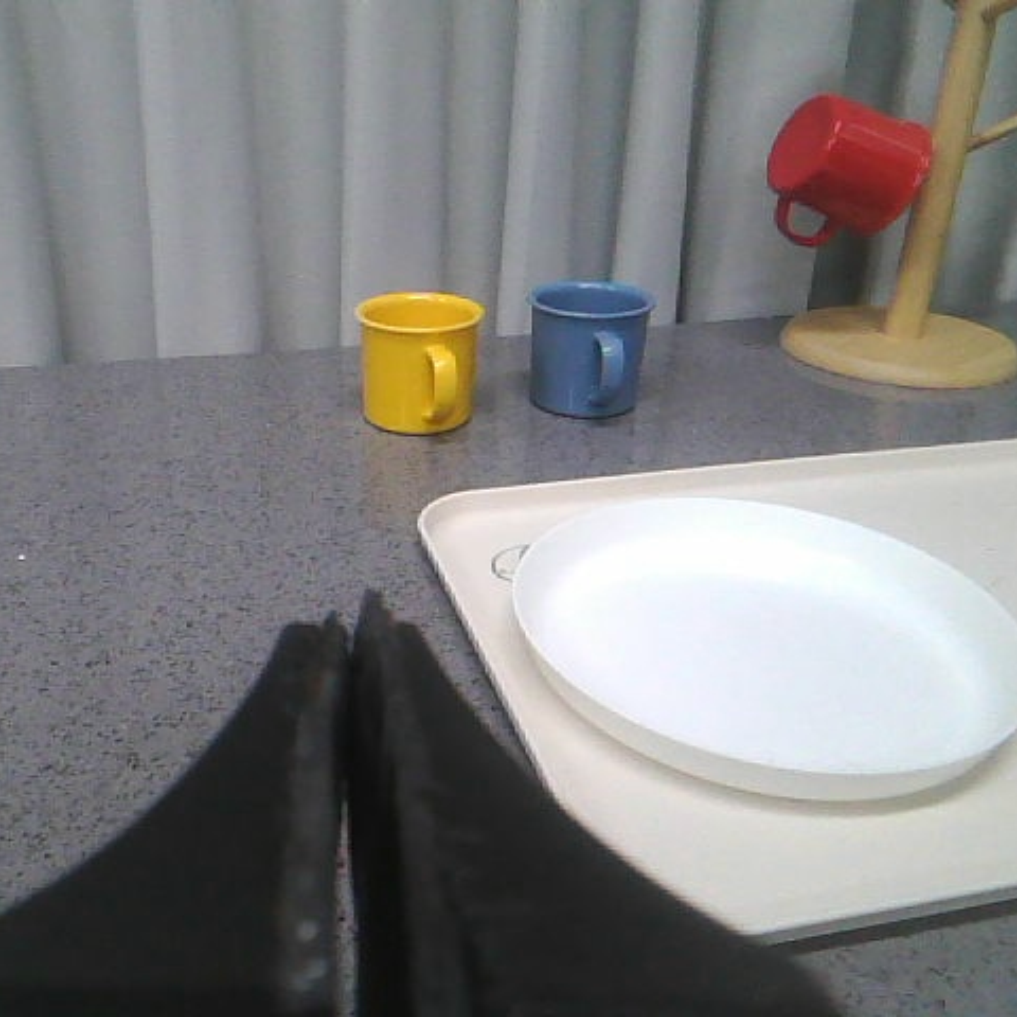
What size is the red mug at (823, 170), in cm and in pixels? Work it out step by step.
Real span ≈ 9.4 cm
Opposite edges: (772, 152), (910, 202)
Span in pixels = √((910 − 772)² + (202 − 152)²) = 147 px
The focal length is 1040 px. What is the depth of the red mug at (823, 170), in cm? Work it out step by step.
Distance = focal length × real span ÷ span in pixels = 1040 × 9.4 ÷ 147 = 66.5 cm
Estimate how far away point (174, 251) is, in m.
0.746
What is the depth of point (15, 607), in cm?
45.6
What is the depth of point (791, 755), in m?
0.359
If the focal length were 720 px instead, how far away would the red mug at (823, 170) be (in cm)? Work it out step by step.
Distance = focal length × real span ÷ span in pixels = 720 × 9.4 ÷ 147 = 46.0 cm
